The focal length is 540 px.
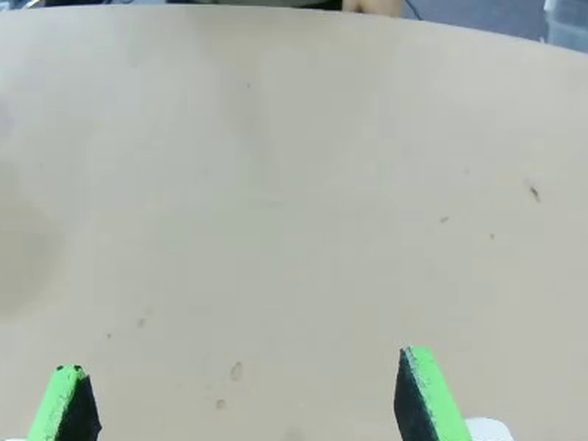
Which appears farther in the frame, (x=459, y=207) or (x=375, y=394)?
(x=459, y=207)

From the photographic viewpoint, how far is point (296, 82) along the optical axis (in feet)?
1.382

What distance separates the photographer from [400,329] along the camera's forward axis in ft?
1.047

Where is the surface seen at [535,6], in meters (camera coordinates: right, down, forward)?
(0.814, -0.710, 1.569)

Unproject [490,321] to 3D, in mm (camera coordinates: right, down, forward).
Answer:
(121, 60, 309)

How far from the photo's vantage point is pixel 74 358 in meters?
0.350

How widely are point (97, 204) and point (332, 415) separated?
245 millimetres

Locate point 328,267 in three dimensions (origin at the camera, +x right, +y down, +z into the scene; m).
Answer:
(0.022, 0.030, 0.346)

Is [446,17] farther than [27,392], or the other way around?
[446,17]

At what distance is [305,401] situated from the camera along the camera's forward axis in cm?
30.9

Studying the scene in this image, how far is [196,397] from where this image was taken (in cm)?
32.2

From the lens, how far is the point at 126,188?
408 mm

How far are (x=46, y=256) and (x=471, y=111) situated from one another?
0.346 metres

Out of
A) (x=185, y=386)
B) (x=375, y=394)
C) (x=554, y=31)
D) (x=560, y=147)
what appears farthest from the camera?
(x=554, y=31)

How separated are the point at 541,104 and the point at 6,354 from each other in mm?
449

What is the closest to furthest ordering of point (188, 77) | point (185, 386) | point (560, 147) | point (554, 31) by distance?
point (185, 386)
point (560, 147)
point (188, 77)
point (554, 31)

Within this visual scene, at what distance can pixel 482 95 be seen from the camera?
382mm

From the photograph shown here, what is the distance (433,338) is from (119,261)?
0.746ft

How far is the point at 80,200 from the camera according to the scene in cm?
41.3

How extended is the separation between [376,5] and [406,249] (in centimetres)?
30.6

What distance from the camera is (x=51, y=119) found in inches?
18.44

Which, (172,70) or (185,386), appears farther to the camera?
(172,70)

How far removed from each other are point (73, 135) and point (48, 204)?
0.234 ft
